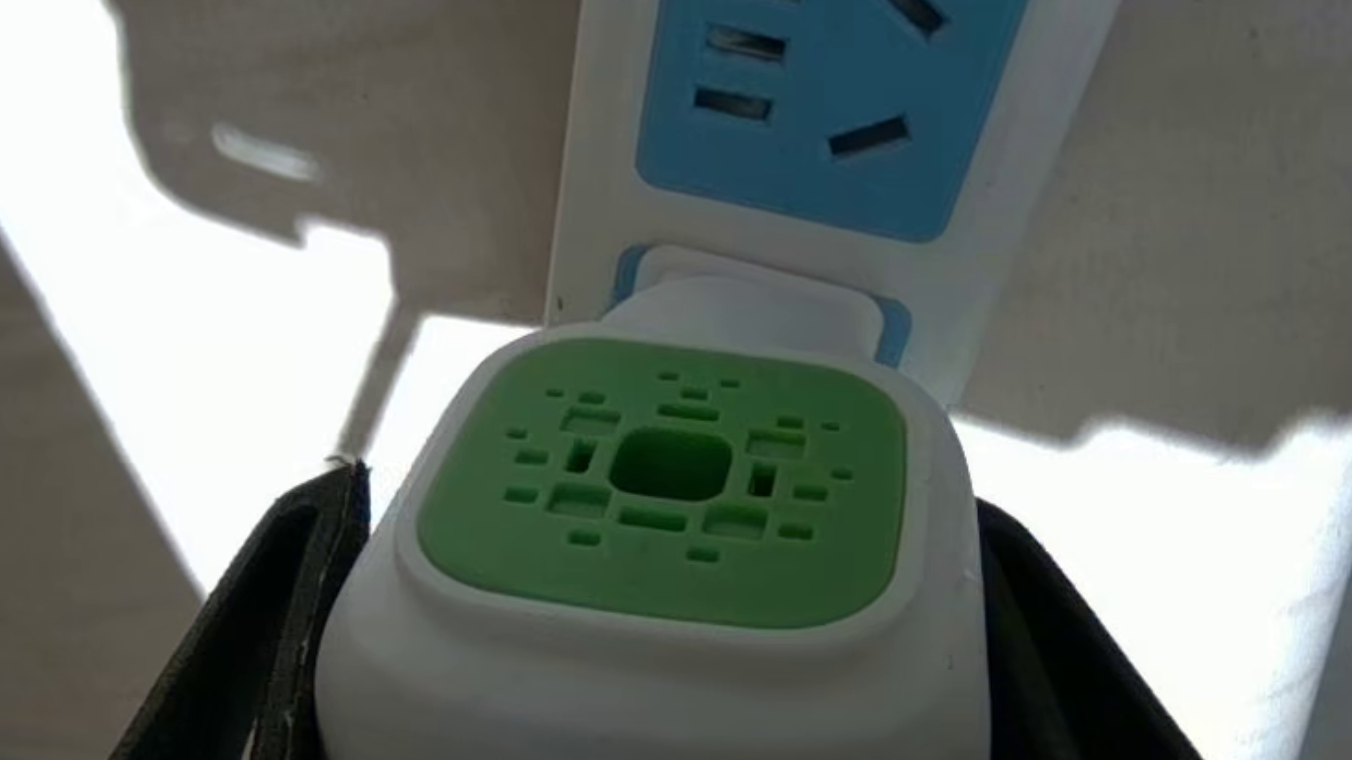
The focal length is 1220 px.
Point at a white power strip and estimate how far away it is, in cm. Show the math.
Location: (936, 281)
Edges: (574, 79), (1061, 139)
Apparent size = sqrt((1061 - 574)^2 + (139 - 79)^2) = 491 px
Real size: about 4.6 cm
Depth = focal length * real size / apparent size = 1220 * 4.6 / 491 = 11.4 cm
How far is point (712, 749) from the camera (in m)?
0.07
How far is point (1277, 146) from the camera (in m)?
0.14
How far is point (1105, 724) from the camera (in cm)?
8.7
